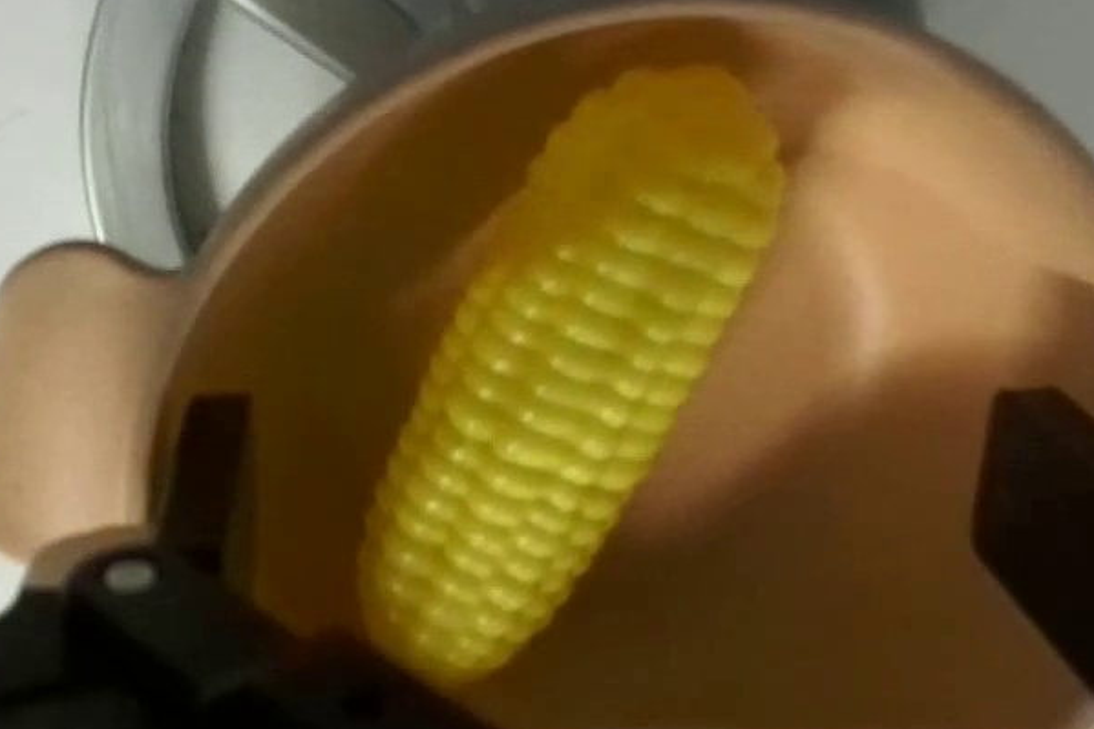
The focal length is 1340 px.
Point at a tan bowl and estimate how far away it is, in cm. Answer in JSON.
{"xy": [788, 616], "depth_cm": 19.0}
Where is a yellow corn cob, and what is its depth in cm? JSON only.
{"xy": [632, 227], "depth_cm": 15.5}
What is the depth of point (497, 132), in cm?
16.7
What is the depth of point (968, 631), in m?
0.17
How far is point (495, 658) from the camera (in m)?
0.18
